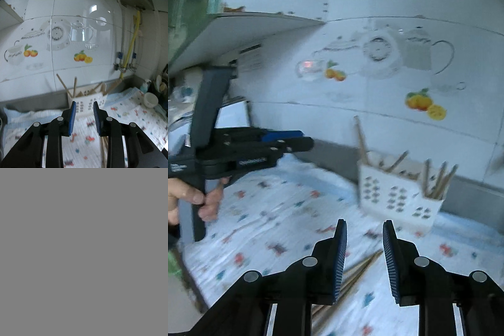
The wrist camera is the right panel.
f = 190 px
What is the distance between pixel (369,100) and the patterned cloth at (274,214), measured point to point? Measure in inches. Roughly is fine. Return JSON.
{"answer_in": 15}
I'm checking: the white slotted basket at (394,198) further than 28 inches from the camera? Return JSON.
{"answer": false}
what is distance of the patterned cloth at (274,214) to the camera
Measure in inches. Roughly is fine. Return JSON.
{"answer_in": 19}
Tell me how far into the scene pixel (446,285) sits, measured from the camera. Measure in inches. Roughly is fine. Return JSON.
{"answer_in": 2}
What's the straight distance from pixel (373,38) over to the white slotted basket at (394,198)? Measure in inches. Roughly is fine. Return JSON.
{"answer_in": 15}
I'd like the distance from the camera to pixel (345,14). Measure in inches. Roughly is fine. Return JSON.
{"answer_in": 15}
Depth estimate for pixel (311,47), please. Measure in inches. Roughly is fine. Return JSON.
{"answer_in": 18}
